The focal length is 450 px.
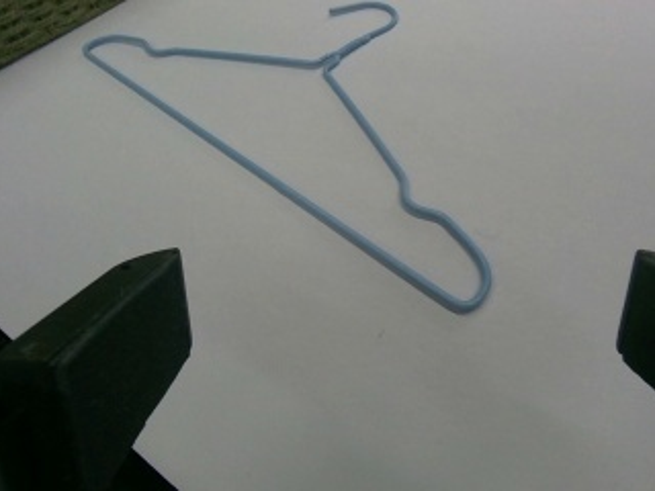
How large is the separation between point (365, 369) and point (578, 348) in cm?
9.4

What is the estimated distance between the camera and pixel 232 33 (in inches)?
15.14

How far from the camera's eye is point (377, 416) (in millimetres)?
185

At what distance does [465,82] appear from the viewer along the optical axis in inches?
12.05

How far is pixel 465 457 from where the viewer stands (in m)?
0.170

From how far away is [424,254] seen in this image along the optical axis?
0.749 feet

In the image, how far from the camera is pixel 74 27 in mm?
421

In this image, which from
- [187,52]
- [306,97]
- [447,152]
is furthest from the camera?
[187,52]

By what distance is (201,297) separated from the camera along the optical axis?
0.233 meters

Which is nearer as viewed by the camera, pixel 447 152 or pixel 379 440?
pixel 379 440

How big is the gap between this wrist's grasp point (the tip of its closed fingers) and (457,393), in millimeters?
100

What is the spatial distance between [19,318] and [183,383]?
104 millimetres

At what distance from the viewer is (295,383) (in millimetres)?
199

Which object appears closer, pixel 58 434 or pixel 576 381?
pixel 58 434

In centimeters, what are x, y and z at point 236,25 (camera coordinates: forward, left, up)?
(39.1, 7.8, 19.1)

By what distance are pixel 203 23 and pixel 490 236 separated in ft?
1.061

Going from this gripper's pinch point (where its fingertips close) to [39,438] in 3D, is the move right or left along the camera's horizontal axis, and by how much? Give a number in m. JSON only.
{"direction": "left", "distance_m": 0.054}

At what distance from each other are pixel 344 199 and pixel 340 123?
67 mm

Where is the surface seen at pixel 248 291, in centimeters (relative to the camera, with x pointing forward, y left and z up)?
(23.1, 4.0, -2.4)

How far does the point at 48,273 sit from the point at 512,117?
0.293 meters

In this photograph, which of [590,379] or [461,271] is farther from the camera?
[461,271]

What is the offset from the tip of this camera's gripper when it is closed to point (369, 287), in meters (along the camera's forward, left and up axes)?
(0.110, -0.004, -0.015)

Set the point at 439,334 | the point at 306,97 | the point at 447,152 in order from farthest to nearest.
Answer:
1. the point at 306,97
2. the point at 447,152
3. the point at 439,334

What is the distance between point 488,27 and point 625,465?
31.6 centimetres

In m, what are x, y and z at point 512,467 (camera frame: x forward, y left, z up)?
(0.166, -0.071, -0.086)

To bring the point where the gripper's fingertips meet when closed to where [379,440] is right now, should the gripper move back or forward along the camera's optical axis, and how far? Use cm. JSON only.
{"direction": "forward", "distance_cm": 6.8}

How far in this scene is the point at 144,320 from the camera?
7.8cm
